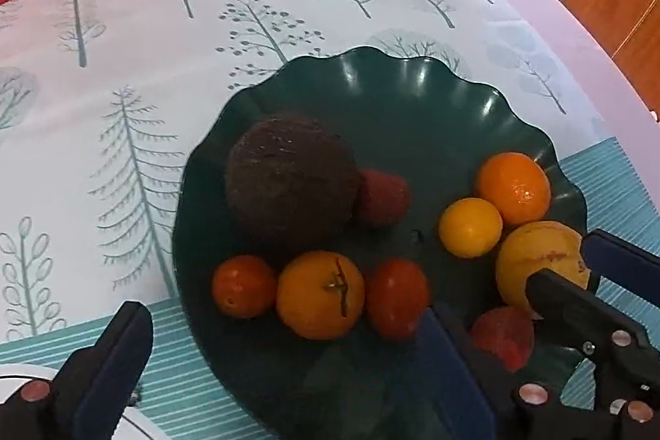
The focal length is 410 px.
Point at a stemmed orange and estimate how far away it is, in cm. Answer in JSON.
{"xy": [319, 296], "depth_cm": 16.5}
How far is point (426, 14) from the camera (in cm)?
31.6
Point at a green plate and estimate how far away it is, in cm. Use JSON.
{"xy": [416, 97], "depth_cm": 24.8}
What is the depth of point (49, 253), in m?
0.20
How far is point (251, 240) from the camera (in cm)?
18.5
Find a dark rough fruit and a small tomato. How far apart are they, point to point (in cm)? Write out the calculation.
Dark rough fruit: at (293, 179), depth ≈ 16.8 cm
Small tomato: at (244, 286), depth ≈ 17.1 cm
Gap in the image plane ≈ 4.9 cm
Depth gap = 17.1 − 16.8 = 0.3 cm
Straight-line distance = √(gap in the image plane² + depth gap²) = √(4.9² + 0.3²) = 4.9 cm
